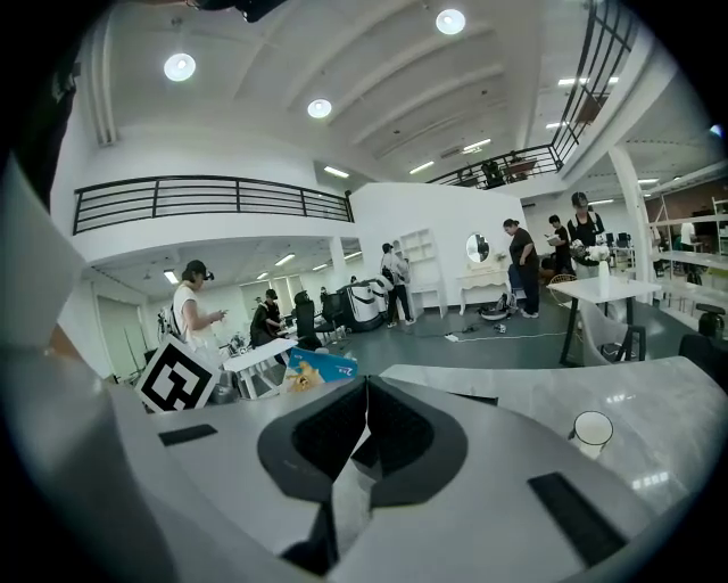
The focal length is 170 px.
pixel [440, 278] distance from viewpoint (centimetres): 352
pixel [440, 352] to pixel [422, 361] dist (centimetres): 29
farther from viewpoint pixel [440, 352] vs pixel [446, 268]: pixel [446, 268]
